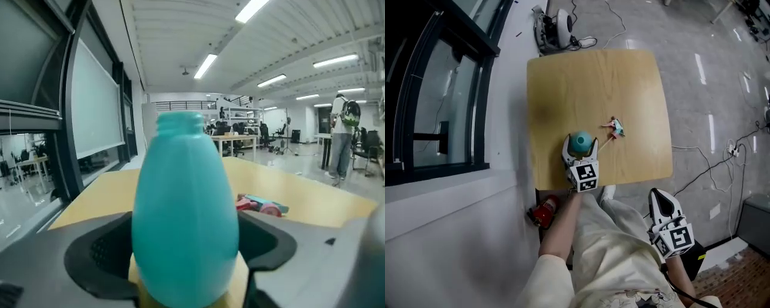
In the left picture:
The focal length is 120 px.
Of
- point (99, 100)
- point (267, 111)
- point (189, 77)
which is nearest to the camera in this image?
point (99, 100)

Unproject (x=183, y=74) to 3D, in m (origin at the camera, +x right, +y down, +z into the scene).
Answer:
(-0.205, -2.155, 2.819)

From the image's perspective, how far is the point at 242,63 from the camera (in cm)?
275.8

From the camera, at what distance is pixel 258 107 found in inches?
179.83

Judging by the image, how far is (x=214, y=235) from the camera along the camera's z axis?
0.07m

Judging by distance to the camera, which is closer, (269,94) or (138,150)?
(138,150)

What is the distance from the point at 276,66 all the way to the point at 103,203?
14.593ft

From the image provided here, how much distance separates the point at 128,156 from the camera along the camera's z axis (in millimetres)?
2287

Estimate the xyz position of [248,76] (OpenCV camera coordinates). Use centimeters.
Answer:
(199.3, -273.4, 351.7)

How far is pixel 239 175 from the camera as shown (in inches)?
12.67

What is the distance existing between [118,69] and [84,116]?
68.45 inches

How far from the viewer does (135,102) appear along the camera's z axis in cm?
292.6

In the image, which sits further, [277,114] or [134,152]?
[277,114]

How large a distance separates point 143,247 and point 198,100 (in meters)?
5.49

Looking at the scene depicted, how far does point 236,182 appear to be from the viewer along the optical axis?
28.1cm

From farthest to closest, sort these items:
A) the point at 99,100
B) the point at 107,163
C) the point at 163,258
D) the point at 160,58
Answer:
1. the point at 160,58
2. the point at 107,163
3. the point at 99,100
4. the point at 163,258

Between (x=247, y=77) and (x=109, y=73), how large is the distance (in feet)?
13.91

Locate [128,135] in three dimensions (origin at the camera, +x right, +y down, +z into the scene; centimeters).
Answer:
(-163.1, -49.7, 275.2)

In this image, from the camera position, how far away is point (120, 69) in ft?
6.29

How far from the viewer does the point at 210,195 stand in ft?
0.23

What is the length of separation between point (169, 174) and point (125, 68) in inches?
131.48

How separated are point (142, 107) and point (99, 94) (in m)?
1.80

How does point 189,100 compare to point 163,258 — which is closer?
point 163,258
